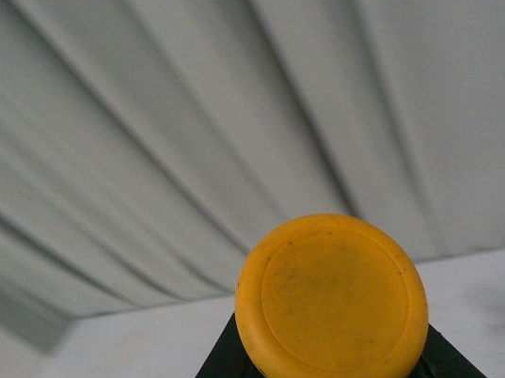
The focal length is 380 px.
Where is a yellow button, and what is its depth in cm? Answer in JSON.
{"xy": [333, 315], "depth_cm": 6.8}
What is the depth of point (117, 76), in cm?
33.4
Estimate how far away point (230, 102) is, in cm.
32.3
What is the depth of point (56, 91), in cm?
35.9
